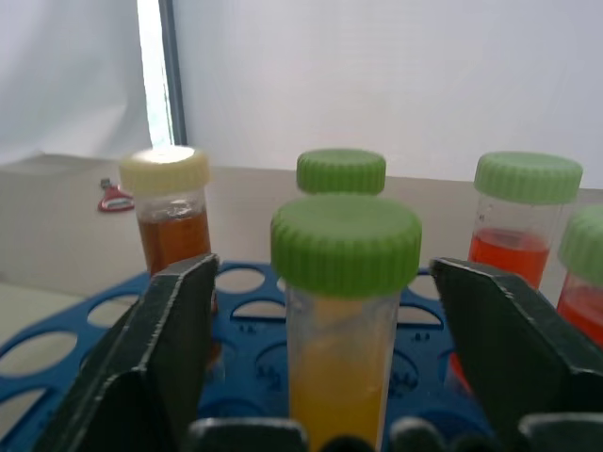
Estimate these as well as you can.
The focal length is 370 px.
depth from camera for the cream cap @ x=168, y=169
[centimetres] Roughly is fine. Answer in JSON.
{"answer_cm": 14}
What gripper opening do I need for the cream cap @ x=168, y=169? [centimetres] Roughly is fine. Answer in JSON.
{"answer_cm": 3}
